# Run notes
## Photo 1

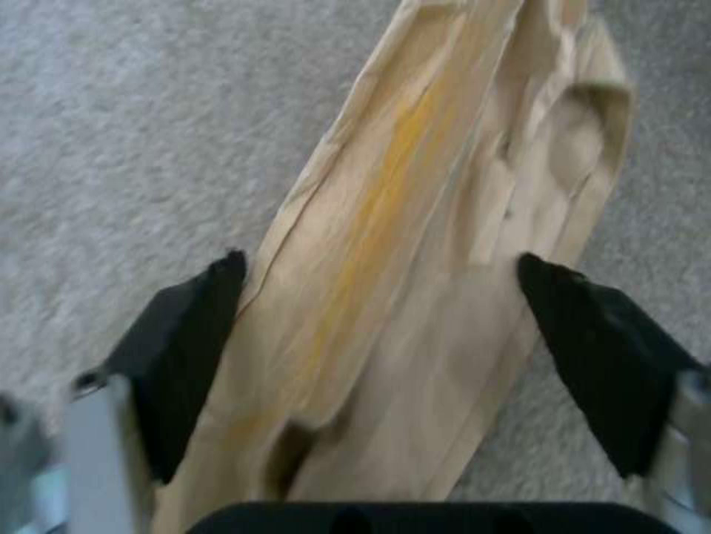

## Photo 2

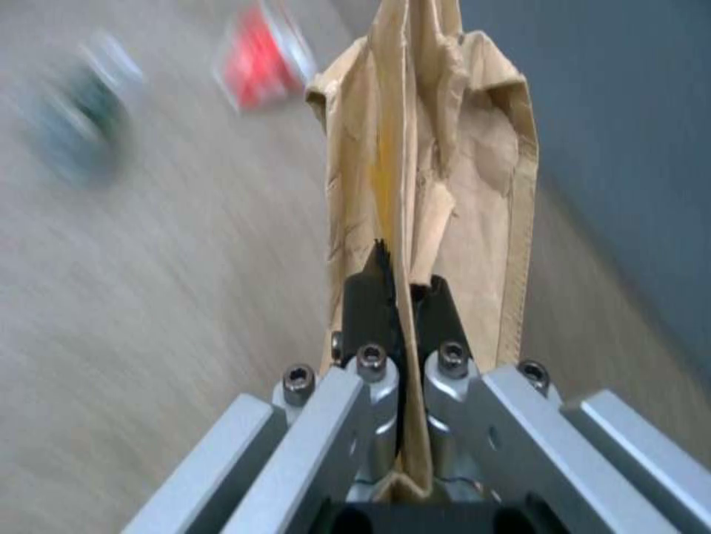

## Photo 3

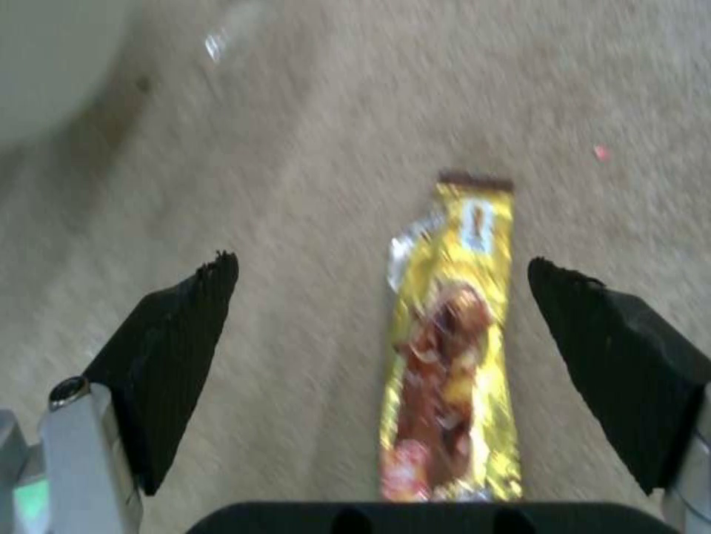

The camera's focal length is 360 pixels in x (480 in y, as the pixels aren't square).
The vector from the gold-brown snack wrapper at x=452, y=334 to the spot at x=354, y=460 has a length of 8 centimetres.
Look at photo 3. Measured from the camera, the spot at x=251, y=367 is 24 centimetres away.
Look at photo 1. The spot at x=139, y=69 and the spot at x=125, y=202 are 5 centimetres apart.
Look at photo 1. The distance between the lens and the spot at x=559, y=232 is 16 centimetres.
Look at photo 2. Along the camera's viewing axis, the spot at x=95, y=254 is 30 centimetres out.
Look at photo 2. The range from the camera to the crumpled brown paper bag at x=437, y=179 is 15 centimetres.
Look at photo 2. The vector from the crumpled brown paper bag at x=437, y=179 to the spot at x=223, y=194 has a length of 26 centimetres.
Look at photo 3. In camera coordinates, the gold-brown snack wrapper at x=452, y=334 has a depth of 21 centimetres.
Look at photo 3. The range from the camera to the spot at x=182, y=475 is 22 centimetres.
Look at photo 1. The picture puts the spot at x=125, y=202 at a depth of 16 centimetres.
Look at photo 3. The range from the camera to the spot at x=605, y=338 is 9 centimetres.
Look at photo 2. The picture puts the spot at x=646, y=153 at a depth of 26 centimetres.
